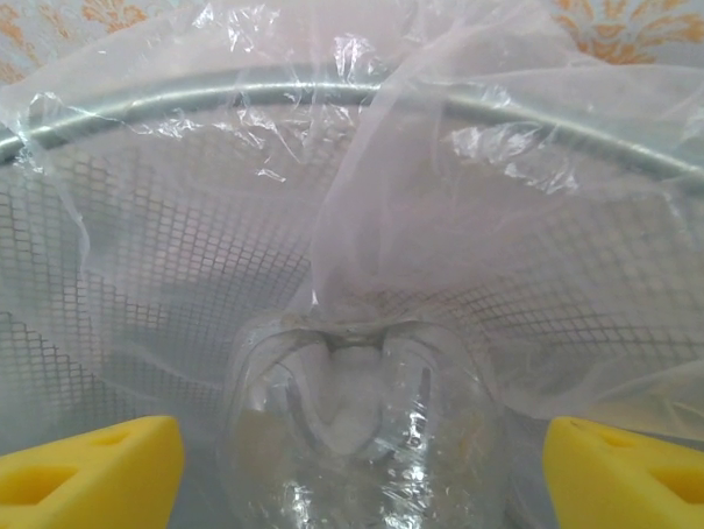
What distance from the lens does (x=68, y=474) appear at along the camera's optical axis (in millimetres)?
70

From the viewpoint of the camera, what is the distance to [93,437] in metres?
0.08

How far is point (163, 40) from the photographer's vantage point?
3.92 inches

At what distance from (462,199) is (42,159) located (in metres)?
0.10

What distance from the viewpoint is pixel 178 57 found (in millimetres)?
98

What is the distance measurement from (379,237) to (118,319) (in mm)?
93

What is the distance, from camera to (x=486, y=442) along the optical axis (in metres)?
0.11

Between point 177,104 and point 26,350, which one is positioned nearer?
point 177,104

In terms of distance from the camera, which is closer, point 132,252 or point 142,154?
point 142,154

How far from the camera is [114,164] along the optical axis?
11.0 cm

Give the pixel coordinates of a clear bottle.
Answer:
(362, 438)

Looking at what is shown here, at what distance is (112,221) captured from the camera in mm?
122

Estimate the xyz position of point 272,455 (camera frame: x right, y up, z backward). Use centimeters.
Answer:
(-1.9, -4.6, -11.0)

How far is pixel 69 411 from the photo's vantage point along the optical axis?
0.503ft

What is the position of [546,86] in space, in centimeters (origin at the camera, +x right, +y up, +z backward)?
(4.0, 3.6, -9.1)

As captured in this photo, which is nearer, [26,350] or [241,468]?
[241,468]

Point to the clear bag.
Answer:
[449,166]

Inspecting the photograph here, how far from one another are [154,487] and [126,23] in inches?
11.98
